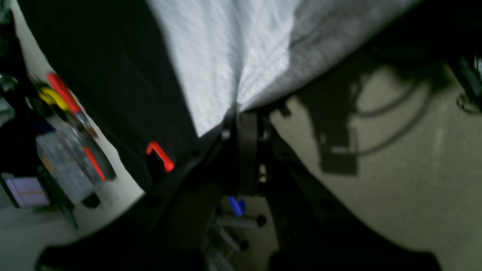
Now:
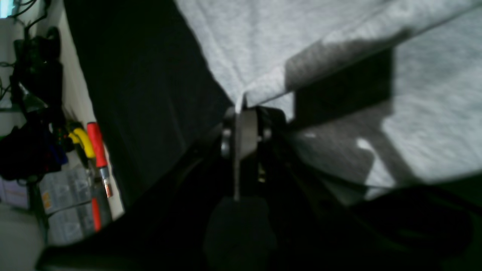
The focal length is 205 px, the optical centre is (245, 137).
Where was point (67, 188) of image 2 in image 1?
[59, 145]
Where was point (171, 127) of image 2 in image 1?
[104, 32]
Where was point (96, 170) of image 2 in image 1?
[75, 120]
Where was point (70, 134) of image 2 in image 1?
[41, 96]
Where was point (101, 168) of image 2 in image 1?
[77, 114]
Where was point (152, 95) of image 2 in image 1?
[80, 10]
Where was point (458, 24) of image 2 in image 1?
out of view
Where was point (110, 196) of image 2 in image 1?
[95, 137]
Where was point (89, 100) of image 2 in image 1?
[41, 55]
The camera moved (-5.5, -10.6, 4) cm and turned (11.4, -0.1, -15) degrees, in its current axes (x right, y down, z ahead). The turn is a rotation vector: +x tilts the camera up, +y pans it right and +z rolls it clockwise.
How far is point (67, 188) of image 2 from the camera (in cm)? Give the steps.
In image 1: (59, 145)
Lens distortion: small
Without the rotation = (59, 145) rotated by (-11.4, 0.1, 15) degrees = (58, 137)
Shift in y = 137 − 188 = -51 px
Pixels from centre = 137 − 137 = 0 px
Depth = (focal length × move down − pixels from centre × move ahead) ÷ shift = (205 × (-10.6) − 0 × 4) ÷ (-51) = (-2173 − 0) ÷ (-51) = -2173 ÷ (-51) = 42.6 cm
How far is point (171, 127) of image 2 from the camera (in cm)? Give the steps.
In image 1: (104, 32)
Lens distortion: small
Without the rotation = (104, 32) rotated by (-11.4, 0.1, 15) degrees = (141, 50)
Shift in y = 50 − 127 = -77 px
Pixels from centre = 50 − 137 = -87 px
Depth = (focal length × move down − pixels from centre × move ahead) ÷ shift = (205 × (-10.6) − (-87) × 4) ÷ (-77) = (-2173 − (-348)) ÷ (-77) = -1825 ÷ (-77) = 23.7 cm
